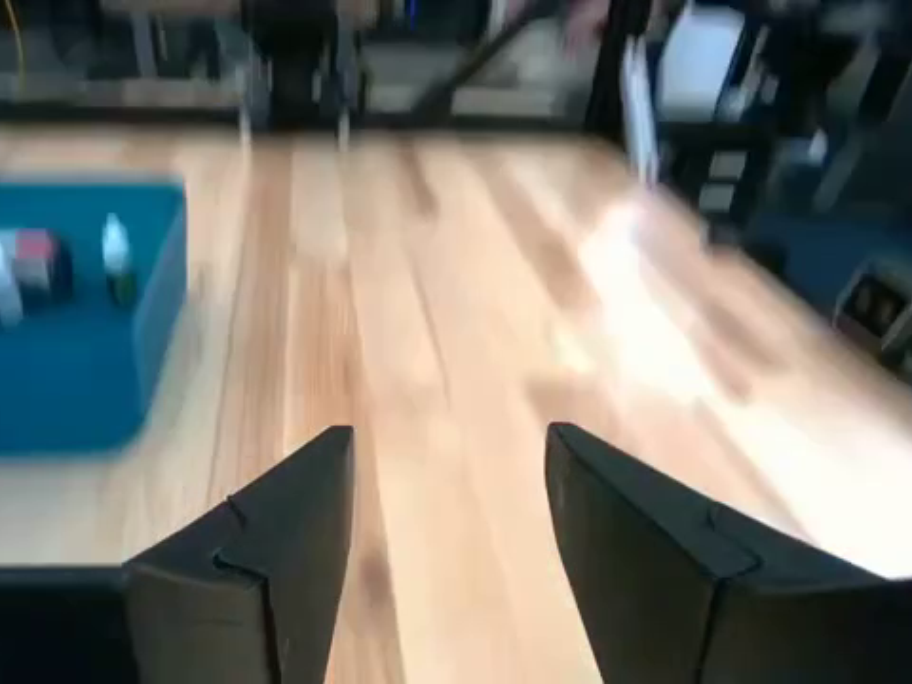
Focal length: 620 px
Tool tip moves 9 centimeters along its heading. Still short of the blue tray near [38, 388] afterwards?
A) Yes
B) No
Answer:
A
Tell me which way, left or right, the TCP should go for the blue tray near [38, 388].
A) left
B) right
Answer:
A
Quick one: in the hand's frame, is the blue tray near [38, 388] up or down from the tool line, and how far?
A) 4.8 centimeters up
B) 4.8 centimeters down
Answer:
B
